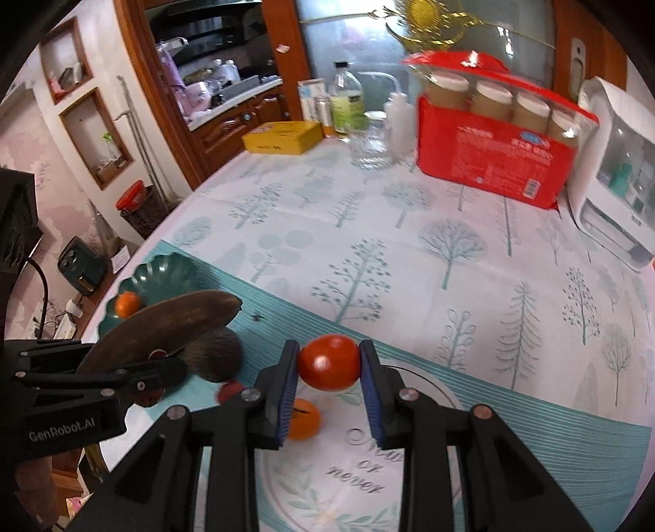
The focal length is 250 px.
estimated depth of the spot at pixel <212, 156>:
47.3 in
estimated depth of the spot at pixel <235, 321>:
11.4 in
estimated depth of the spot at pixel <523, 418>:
6.6 in
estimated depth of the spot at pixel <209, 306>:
5.8 in
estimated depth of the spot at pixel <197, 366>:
8.3 in
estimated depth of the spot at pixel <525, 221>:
12.2 in
